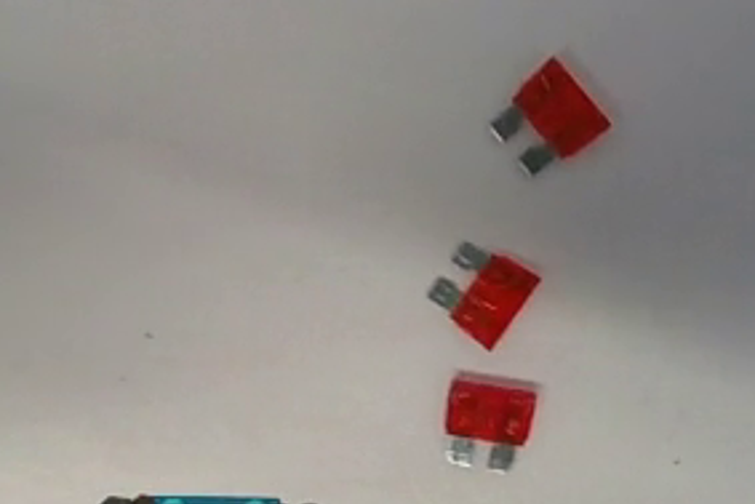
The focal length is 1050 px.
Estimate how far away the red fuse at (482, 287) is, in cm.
22.3
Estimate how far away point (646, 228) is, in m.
0.220
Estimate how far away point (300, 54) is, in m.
0.229
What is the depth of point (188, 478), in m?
0.252
